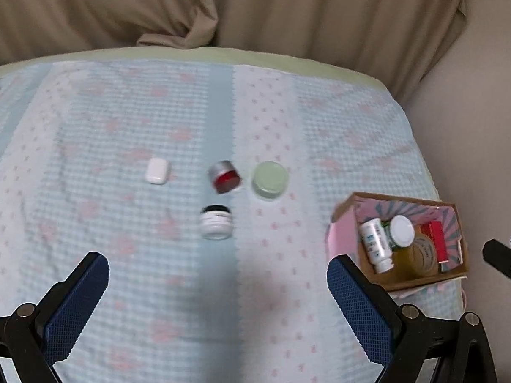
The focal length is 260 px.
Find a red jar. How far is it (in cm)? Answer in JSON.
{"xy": [225, 176], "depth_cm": 50.9}
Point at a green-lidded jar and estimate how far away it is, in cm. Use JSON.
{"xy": [270, 178], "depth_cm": 51.6}
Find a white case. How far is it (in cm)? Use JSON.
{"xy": [157, 170], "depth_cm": 54.4}
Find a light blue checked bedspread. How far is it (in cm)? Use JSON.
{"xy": [143, 295], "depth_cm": 41.4}
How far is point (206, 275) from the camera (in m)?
0.44
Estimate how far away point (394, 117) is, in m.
0.70
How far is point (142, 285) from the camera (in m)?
0.42
